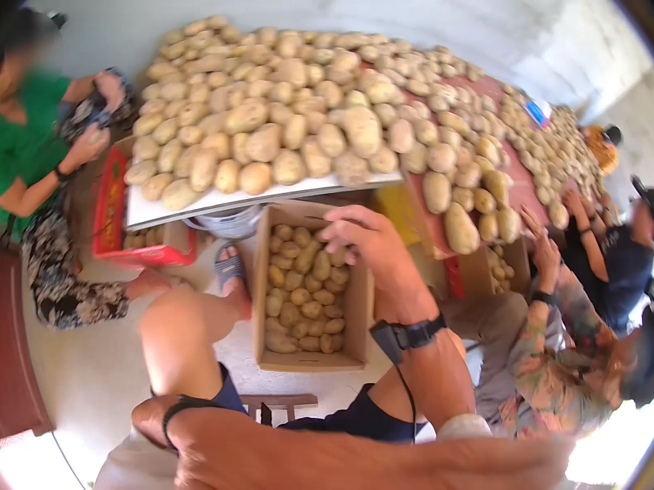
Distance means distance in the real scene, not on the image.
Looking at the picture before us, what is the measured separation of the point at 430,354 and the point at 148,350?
0.388 metres

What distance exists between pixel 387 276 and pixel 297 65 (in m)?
0.468

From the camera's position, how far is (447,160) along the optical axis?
46.3 cm

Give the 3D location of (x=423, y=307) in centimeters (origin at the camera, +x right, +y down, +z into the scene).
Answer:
(12.7, 8.1, 30.3)

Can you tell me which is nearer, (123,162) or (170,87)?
(170,87)

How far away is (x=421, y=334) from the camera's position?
302 mm

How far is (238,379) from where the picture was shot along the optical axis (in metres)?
0.687

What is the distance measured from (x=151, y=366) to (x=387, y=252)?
0.360 metres

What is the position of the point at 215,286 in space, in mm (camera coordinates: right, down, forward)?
(-353, 132, 732)

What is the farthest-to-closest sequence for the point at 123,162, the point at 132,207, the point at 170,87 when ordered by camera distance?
the point at 123,162
the point at 170,87
the point at 132,207

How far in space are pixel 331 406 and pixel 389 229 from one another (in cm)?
72.4

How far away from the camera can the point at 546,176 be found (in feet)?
2.070

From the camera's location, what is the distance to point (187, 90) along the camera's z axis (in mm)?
448

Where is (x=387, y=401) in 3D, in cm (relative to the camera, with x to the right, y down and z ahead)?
(11.0, 27.8, 37.5)

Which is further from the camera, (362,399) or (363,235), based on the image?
(362,399)

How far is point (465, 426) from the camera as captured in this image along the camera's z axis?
238mm

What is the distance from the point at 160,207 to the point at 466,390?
1.931 feet

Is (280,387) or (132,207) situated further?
(280,387)

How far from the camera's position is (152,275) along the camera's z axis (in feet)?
2.151

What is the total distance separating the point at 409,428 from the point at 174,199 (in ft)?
1.908

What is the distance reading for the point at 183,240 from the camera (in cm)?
61.4

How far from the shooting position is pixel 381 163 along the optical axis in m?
0.470

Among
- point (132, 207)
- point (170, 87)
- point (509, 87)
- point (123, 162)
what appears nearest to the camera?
point (132, 207)
